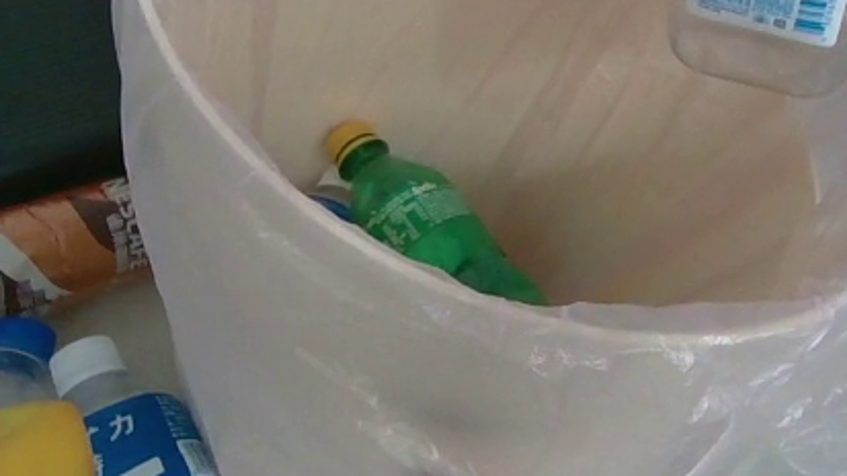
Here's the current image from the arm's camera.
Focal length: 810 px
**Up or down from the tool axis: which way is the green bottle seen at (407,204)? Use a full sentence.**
In gripper coordinates, the vertical direction toward the green bottle seen at (407,204) is down.

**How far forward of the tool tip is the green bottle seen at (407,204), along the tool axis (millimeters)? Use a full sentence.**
To be level with the green bottle seen at (407,204), the gripper must still advance 295 millimeters.

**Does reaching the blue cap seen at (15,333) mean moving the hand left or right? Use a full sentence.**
Relative to my fingers, the blue cap seen at (15,333) is on my left.

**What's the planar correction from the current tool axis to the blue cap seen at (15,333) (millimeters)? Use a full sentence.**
In the gripper frame, pointing the fingers straight at the blue cap seen at (15,333) calls for a shift of 219 millimeters to the left and 172 millimeters down.

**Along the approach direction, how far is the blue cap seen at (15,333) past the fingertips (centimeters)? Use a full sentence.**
The fingertips would draw level with the blue cap seen at (15,333) after a forward move of 22.8 centimeters.

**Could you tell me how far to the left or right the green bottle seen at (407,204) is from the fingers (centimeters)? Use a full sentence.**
Compared with the fingertips, the green bottle seen at (407,204) sits off to the side by 4.0 centimeters to the left.

